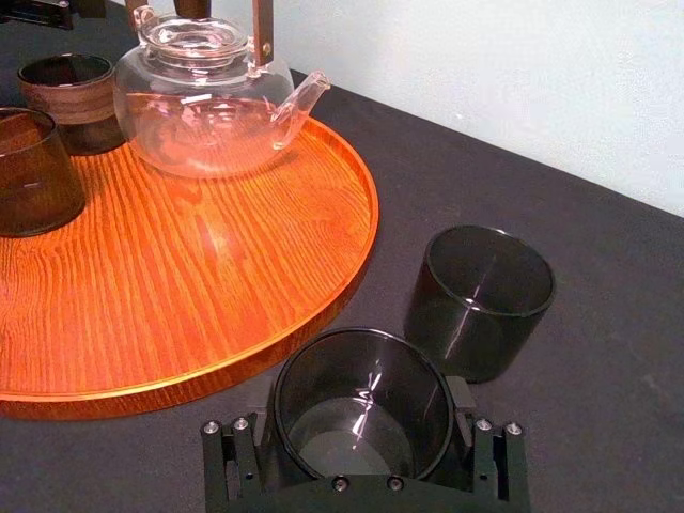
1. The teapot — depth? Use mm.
299
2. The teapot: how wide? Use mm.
137
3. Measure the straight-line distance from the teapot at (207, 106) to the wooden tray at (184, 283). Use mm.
131
